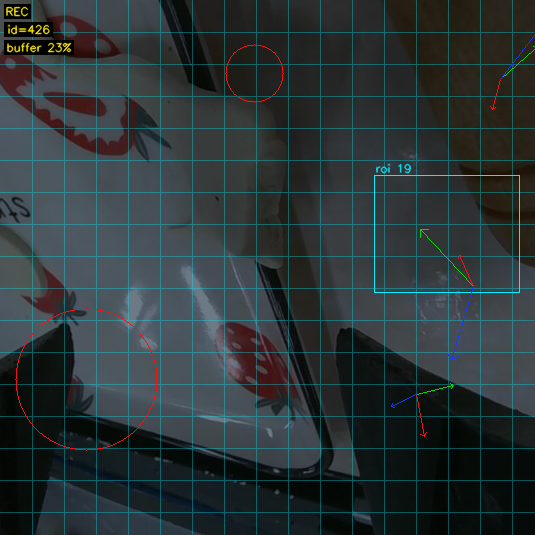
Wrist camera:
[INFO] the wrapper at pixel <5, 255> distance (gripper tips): 0.149 metres
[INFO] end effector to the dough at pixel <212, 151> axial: 0.021 metres
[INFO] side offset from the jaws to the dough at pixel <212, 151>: right: 0.003 metres
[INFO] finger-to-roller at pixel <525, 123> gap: 0.099 metres
